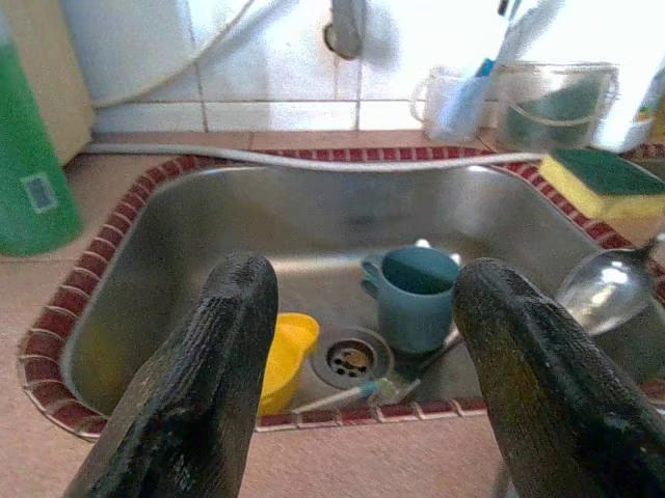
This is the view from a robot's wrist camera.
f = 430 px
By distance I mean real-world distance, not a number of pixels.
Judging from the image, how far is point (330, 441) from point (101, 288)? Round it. About 0.20 metres.
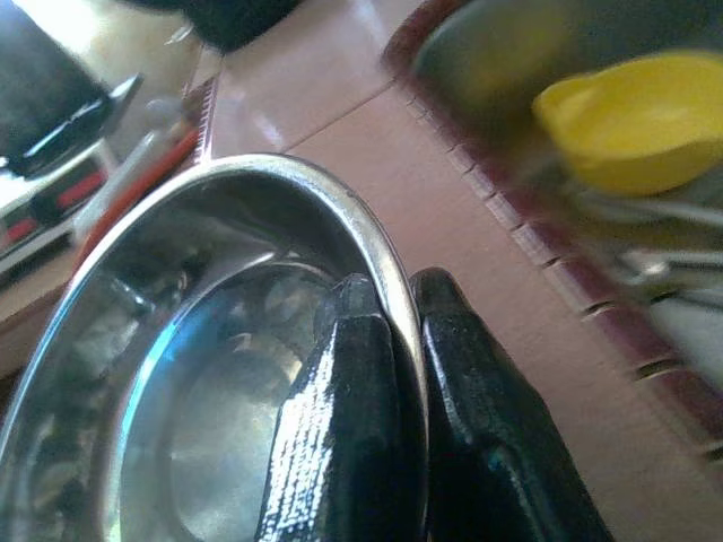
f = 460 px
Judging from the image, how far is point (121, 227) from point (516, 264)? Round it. About 0.13 metres.
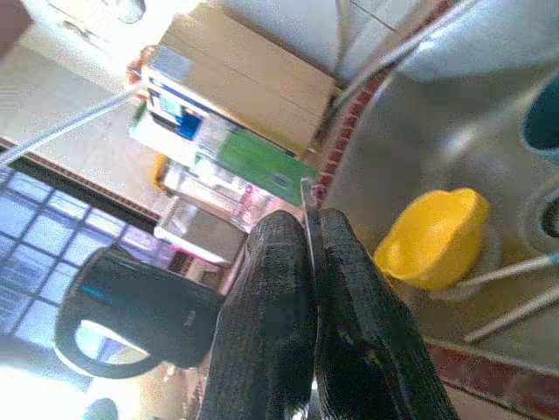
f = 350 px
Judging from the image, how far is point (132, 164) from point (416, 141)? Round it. About 0.91 metres.
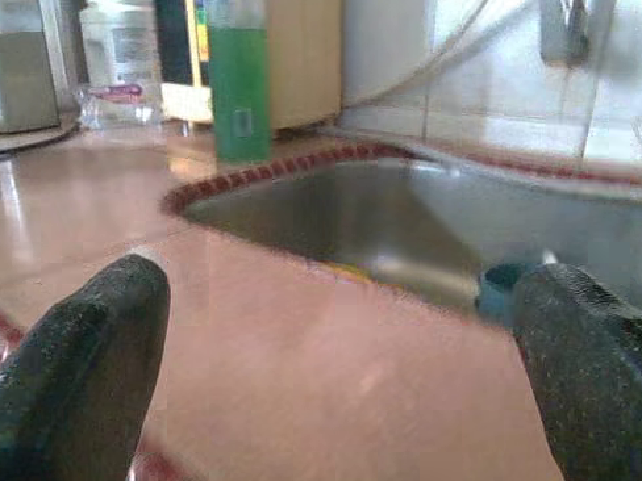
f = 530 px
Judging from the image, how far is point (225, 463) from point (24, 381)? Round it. About 0.12 metres.
